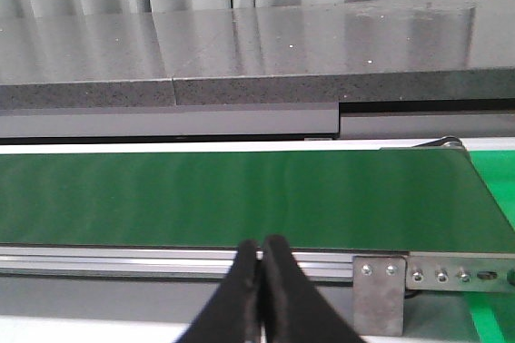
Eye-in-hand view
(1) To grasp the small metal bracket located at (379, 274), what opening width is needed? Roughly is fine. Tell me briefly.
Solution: Around 33 mm, I'd say.
